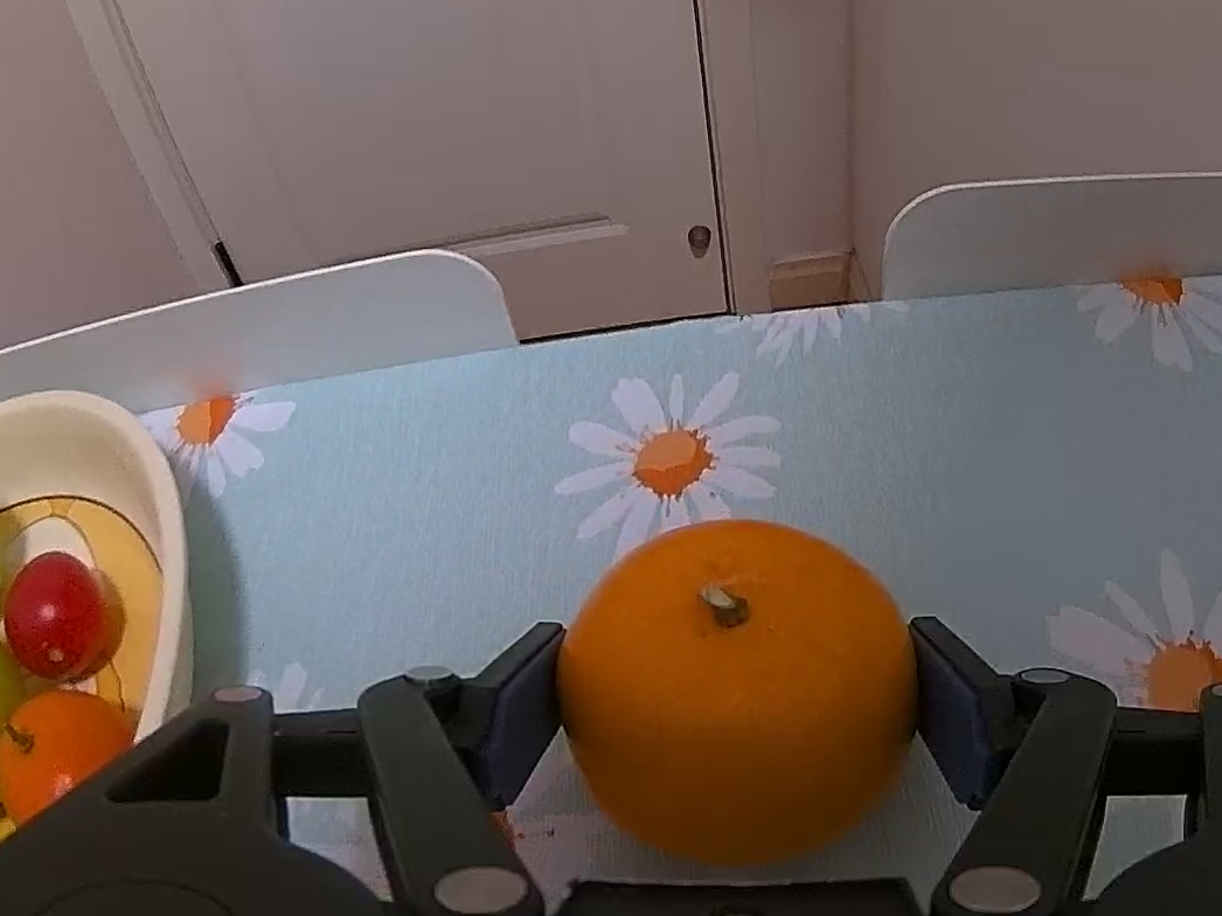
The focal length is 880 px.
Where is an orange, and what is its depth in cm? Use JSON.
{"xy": [738, 674], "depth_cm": 11.8}
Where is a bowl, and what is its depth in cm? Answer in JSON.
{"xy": [70, 473], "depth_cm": 20.1}
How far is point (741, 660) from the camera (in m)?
0.119
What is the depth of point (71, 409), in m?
0.193
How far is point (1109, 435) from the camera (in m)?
0.205
